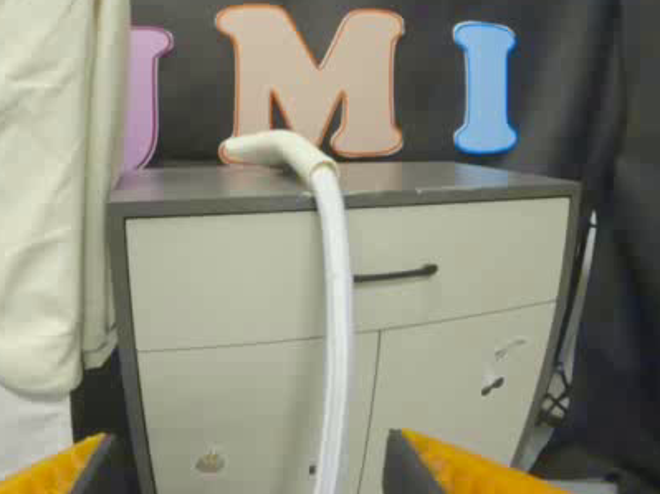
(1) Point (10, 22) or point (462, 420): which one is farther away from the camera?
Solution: point (462, 420)
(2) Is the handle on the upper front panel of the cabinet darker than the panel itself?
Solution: Yes, the handle is darker than the panel.
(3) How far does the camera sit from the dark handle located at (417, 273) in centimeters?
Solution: 54.2 centimetres
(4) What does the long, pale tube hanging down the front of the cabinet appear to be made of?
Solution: It appears to be made of plastic.
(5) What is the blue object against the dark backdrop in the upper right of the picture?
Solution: A letter I
